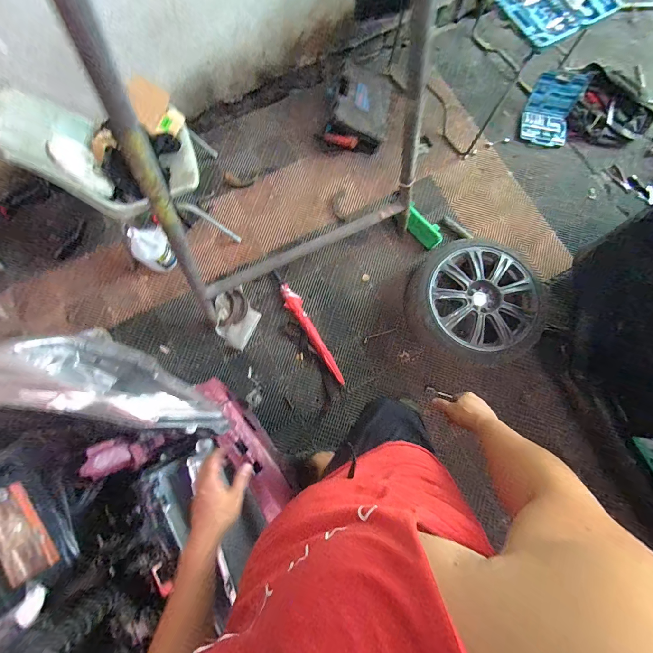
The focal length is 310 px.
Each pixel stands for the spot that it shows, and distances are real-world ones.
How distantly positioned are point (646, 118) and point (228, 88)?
7.858ft

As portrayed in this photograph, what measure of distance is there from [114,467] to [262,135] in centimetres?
186.0

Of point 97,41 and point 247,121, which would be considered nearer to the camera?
point 97,41

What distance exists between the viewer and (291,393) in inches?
58.95

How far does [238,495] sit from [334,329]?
3.479 feet

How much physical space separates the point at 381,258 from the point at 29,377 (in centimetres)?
142.6

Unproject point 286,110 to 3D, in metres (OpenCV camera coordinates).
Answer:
(-0.259, -1.411, 2.038)

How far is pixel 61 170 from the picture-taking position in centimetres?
124.0

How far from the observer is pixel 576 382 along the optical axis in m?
1.307

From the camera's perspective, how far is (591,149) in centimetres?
176.4

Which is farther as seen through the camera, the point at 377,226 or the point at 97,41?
the point at 377,226

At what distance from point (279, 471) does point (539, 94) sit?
234.7 centimetres

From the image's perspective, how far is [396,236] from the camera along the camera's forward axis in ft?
5.452

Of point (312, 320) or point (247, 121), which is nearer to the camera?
point (312, 320)

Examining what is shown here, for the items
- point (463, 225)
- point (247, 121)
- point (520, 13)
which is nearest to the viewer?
point (520, 13)

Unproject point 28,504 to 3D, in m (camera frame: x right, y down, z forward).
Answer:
(-0.709, 0.424, 0.741)

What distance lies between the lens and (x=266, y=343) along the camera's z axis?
5.041 feet

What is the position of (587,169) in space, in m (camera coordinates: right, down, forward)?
(1.472, -0.887, 1.756)

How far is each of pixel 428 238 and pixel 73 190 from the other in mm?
1622

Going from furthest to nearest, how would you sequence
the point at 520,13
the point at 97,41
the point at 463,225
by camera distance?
the point at 463,225 > the point at 520,13 > the point at 97,41

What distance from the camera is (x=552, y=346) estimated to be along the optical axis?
145.6 centimetres

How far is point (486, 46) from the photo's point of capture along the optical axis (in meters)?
1.896

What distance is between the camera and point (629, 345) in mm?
1099
